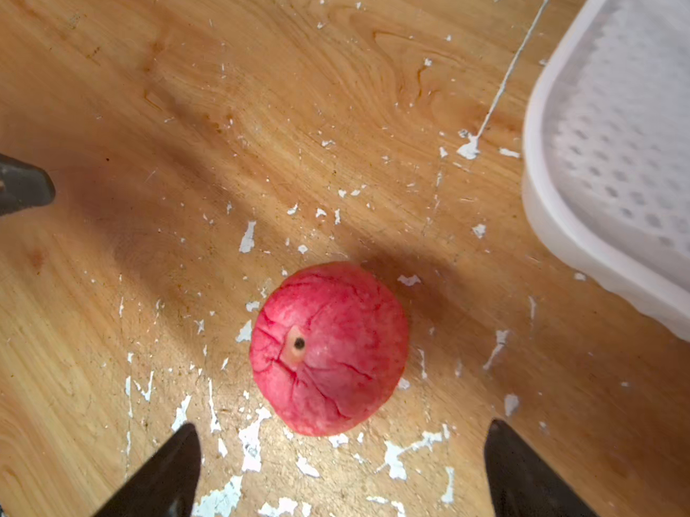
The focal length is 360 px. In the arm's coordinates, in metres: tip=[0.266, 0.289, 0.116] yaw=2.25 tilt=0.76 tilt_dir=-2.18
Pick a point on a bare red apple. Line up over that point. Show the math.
Bare red apple: at (329, 349)
Where the gripper would land: (379, 408)
Error right in the image: about -0.016 m
Error up in the image: about 0.020 m
Image right, in the arm's axes = (cos(yaw), sin(yaw)) = (cos(2.25), sin(2.25)) = (-0.628, 0.778)
Image up, in the arm's axes = (-sin(yaw), cos(yaw)) = (-0.778, -0.628)
Move = error right * image right + error up * image up = -0.016 * (-0.628, 0.778) + 0.020 * (-0.778, -0.628) = (-0.006, -0.025) m
Target = tip + move = (0.266, 0.289) + (-0.006, -0.025) = (0.260, 0.264) m
Length of the move = sqrt((-0.006)^2 + (-0.025)^2) = 0.026 m
Lined up already (within 0.02 m)? 0.026 >= 0.02, so no
